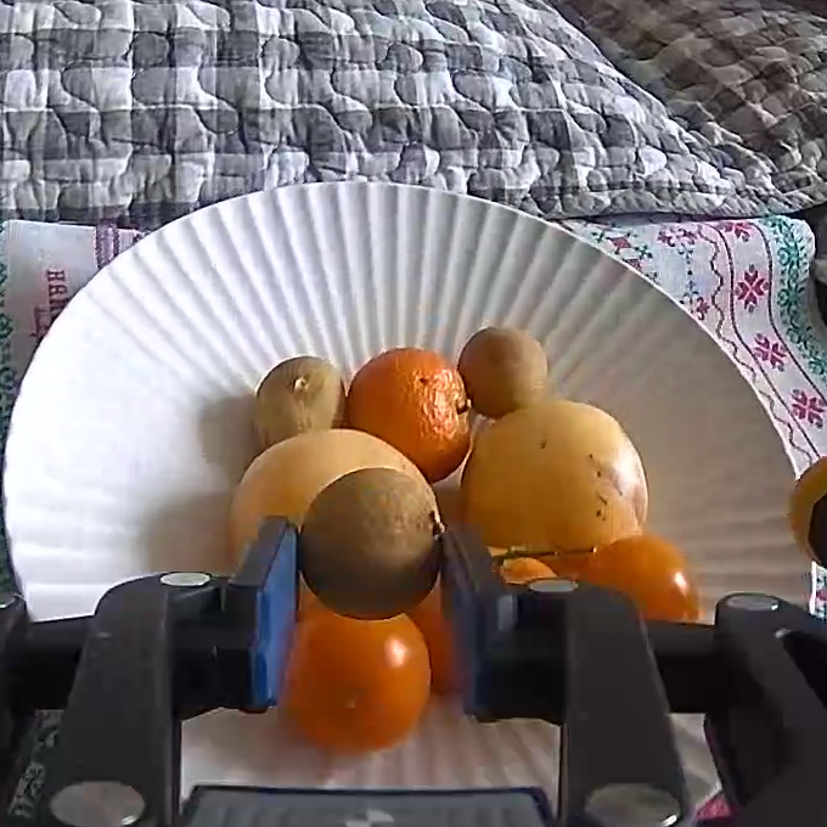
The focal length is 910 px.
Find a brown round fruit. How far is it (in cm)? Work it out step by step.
Pixel: (371, 545)
Edges: (370, 466), (370, 620)
Span in the image = 620 - 466 = 154 px
True span ≈ 2.6 cm
Depth = focal length * true span / span in the image = 910 * 2.6 / 154 = 15.4 cm
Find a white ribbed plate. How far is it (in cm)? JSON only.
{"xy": [152, 354], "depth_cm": 24.1}
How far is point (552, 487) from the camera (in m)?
0.217
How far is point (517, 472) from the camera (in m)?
0.223
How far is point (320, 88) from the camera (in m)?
0.324
